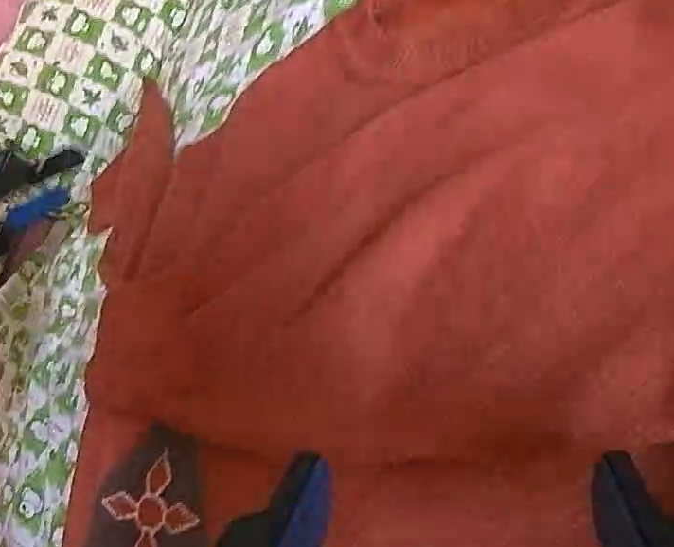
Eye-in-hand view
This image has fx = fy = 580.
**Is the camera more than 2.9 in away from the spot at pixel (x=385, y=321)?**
Yes.

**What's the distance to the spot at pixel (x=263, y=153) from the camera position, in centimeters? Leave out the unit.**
30.3

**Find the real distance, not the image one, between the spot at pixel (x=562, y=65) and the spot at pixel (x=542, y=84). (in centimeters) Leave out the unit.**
1.1

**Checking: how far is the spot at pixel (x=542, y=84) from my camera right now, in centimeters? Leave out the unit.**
18.4

